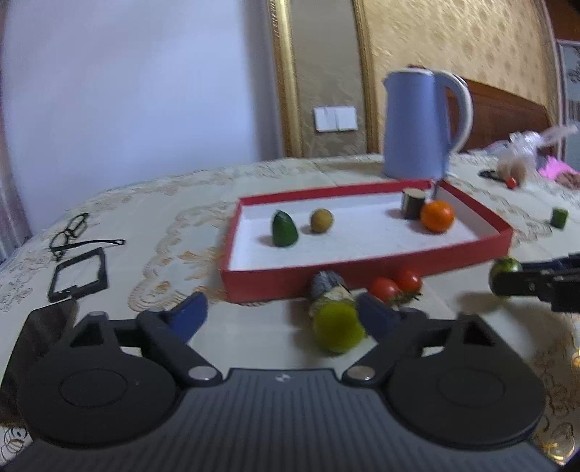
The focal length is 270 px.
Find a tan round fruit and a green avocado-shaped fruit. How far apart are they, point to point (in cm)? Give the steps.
Tan round fruit: pixel (321, 218), depth ~ 31.7 cm
Green avocado-shaped fruit: pixel (285, 233), depth ~ 30.1 cm
Offset in the image plane ~ 4.6 cm
Depth offset = 31.7 - 30.1 = 1.6 cm
Total distance = sqrt(offset in the image plane**2 + depth offset**2) = sqrt(4.6**2 + 1.6**2) = 4.9 cm
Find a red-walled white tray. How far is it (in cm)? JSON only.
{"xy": [369, 241], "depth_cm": 30.0}
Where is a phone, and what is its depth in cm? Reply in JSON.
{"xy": [59, 323], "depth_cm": 18.7}
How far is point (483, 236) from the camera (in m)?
0.27
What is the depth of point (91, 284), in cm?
25.1
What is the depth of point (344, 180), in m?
0.52
